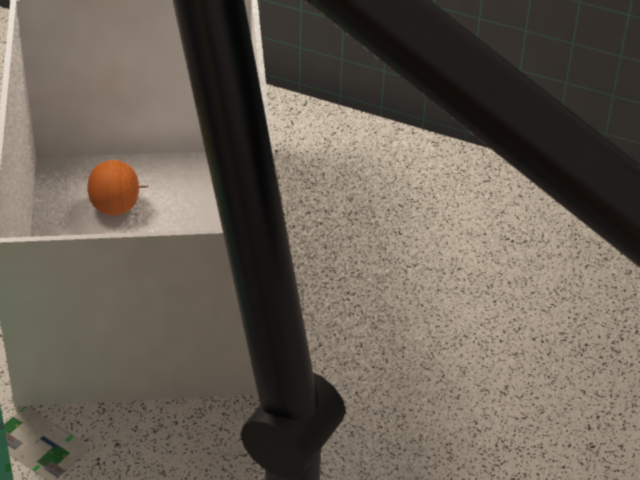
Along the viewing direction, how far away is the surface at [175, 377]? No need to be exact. 1.5 meters
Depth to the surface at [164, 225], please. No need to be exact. 1.7 meters
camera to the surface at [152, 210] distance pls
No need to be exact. 1.7 meters
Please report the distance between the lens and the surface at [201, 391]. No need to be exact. 1.5 meters
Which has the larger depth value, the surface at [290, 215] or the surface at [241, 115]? the surface at [290, 215]
